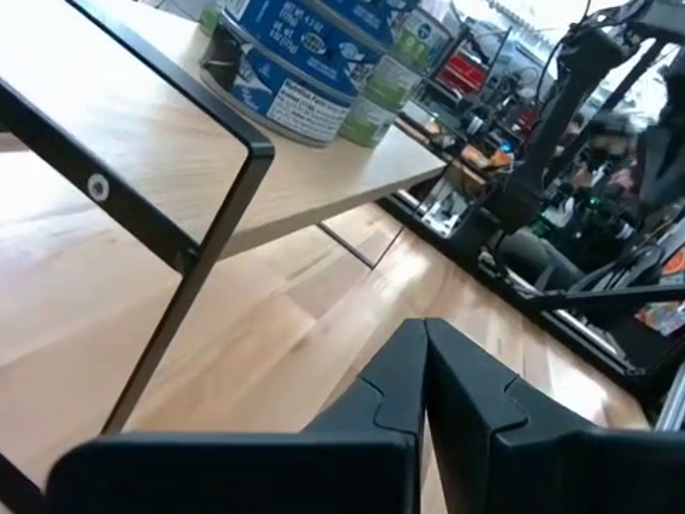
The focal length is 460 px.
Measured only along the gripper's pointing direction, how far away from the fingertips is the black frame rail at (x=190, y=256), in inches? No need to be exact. 1
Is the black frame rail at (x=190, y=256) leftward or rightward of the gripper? left
